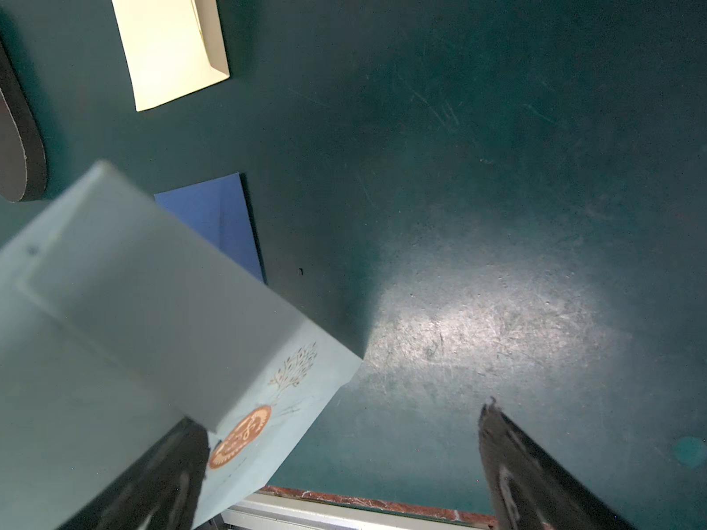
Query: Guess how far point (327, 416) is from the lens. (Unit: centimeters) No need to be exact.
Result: 26 centimetres
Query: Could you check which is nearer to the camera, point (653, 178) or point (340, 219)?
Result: Point (653, 178)
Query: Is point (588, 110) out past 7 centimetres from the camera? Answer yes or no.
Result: Yes
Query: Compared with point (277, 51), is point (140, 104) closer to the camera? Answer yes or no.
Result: No
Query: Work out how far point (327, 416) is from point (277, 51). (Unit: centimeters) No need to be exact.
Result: 27 centimetres
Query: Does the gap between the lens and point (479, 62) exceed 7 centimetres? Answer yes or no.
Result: Yes
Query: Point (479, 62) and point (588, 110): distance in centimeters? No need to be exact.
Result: 6 centimetres
